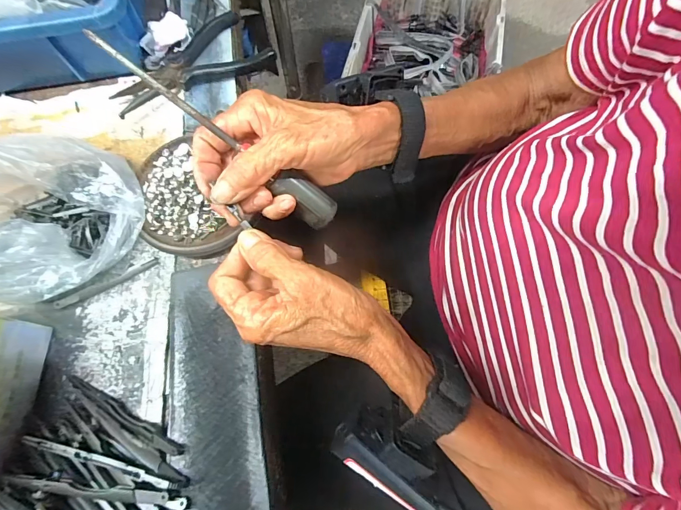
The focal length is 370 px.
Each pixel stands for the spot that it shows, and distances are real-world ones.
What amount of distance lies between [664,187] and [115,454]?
13.31 inches

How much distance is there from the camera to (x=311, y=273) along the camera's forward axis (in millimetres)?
212

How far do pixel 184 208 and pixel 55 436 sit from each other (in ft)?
0.57

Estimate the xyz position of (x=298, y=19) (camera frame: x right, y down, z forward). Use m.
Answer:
(-0.148, -0.844, 1.279)

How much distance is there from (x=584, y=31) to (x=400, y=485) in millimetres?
321

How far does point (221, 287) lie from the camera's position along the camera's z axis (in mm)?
225

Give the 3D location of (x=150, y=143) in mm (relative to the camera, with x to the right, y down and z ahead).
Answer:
(-175, -104, 338)

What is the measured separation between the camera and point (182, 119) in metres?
0.35

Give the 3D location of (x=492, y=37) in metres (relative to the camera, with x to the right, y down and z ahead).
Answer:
(0.384, -0.551, 0.906)

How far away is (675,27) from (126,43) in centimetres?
43.3

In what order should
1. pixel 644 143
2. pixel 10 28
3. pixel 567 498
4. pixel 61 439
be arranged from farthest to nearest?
pixel 10 28 → pixel 61 439 → pixel 567 498 → pixel 644 143

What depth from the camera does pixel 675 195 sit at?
17.5 cm

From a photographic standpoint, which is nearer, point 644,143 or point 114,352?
point 644,143

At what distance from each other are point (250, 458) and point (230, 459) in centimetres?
1.2

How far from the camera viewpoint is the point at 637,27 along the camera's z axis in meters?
0.20

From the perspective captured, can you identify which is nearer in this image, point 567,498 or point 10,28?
point 567,498

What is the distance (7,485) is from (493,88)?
0.42 metres

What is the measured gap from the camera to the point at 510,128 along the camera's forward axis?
0.32 meters

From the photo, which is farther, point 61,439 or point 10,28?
point 10,28

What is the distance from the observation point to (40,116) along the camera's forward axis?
0.35 m

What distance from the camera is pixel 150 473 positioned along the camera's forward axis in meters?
0.23

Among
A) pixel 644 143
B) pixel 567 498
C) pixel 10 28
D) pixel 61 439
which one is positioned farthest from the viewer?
pixel 10 28

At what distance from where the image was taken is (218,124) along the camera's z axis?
9.09 inches
